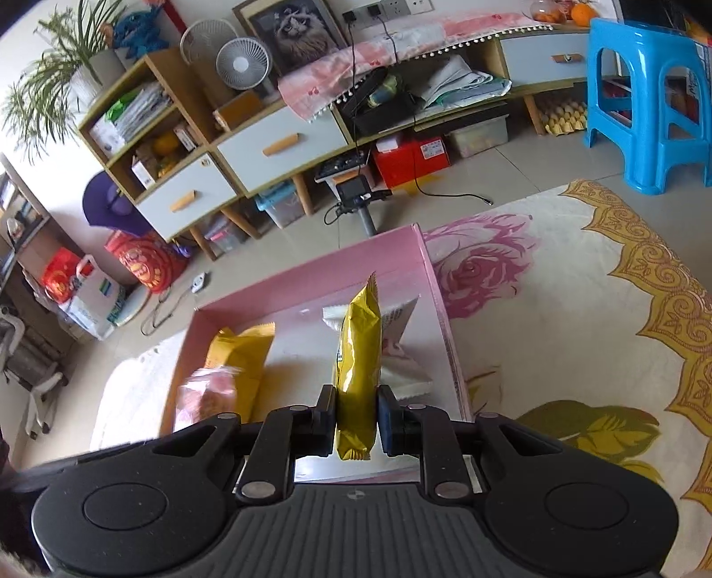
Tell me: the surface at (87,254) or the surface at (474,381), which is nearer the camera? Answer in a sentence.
The surface at (474,381) is nearer.

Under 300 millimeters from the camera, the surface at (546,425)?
yes

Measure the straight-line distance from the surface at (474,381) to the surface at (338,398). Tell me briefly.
About 127 millimeters apart.

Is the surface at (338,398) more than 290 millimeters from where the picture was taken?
no

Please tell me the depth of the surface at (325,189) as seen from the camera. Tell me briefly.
Close to 1108 millimeters.

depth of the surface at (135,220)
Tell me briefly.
About 1046 millimeters from the camera.

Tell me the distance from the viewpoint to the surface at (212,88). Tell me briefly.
802 millimeters or so.

